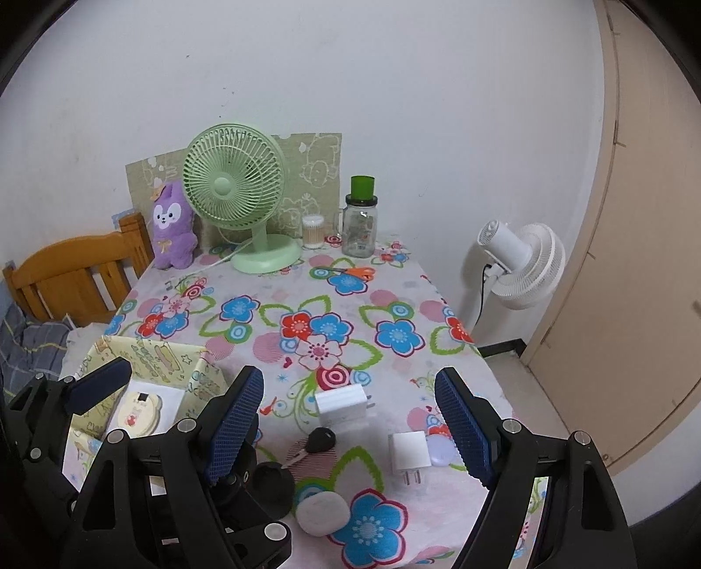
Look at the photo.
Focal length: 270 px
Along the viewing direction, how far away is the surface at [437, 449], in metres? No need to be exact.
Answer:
About 0.27 metres.
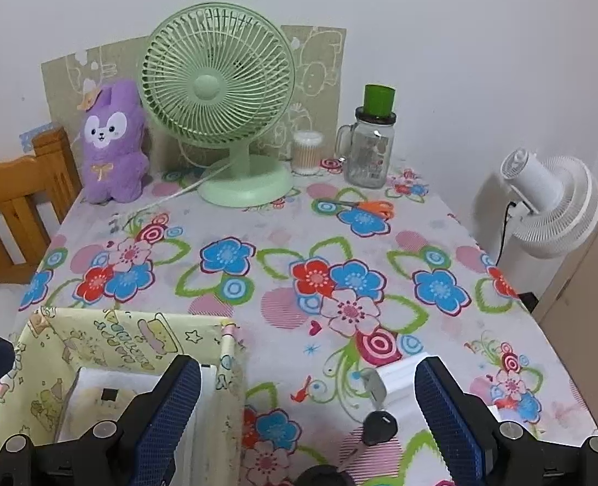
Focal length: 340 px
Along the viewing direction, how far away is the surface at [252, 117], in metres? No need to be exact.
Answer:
About 0.42 metres.
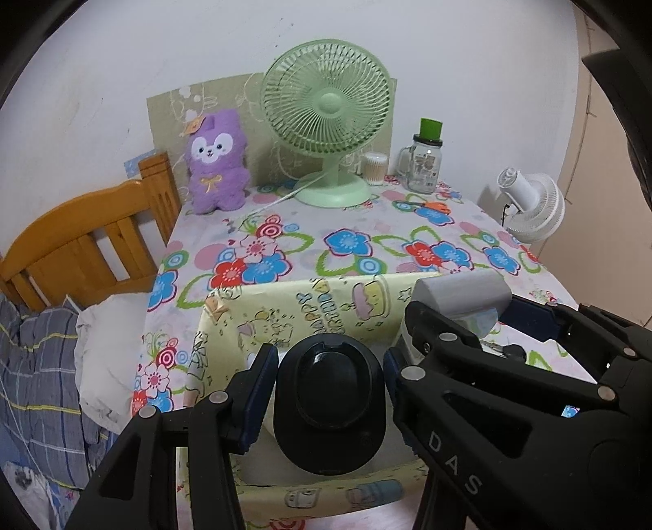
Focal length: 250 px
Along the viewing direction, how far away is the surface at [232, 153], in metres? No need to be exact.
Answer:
About 0.42 metres.
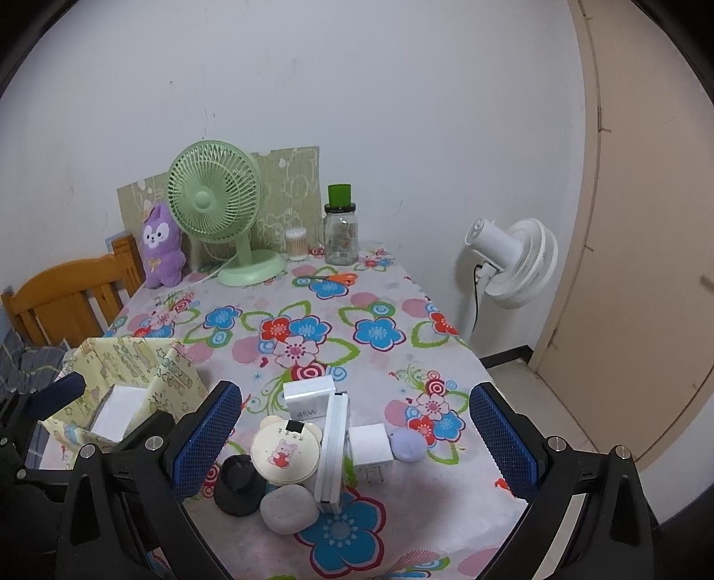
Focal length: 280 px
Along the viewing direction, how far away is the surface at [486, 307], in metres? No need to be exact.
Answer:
About 1.04 metres.
